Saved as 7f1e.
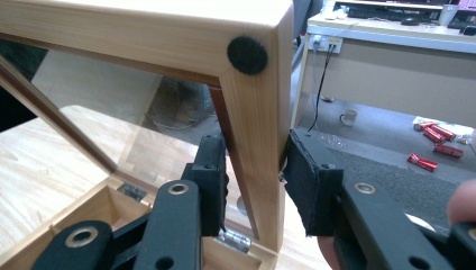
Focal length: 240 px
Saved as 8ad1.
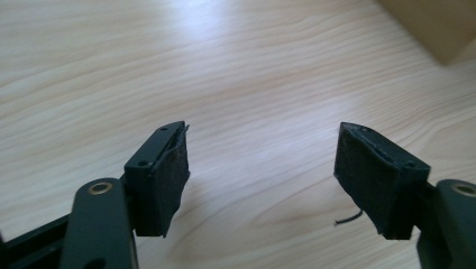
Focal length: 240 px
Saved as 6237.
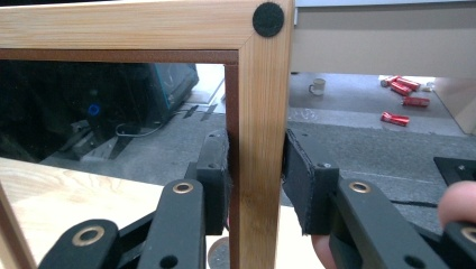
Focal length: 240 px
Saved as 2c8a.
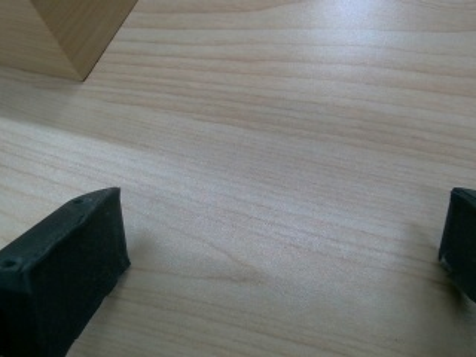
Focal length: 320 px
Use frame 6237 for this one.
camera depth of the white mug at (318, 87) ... 183 cm.
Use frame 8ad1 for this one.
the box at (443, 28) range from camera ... 17 cm.
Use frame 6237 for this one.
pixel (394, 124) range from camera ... 149 cm.
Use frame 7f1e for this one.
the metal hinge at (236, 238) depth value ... 24 cm.
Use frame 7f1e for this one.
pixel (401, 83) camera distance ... 131 cm.
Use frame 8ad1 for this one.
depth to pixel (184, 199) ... 12 cm.
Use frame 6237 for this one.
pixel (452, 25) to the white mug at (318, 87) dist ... 82 cm.
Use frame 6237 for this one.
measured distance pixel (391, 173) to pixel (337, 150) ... 28 cm.
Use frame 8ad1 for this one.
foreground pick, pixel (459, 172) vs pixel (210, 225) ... Pixel (210, 225).
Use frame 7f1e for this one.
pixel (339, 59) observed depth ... 139 cm.
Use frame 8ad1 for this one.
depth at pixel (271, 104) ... 16 cm.
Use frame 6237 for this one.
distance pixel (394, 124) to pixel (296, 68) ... 70 cm.
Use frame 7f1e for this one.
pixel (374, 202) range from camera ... 7 cm.
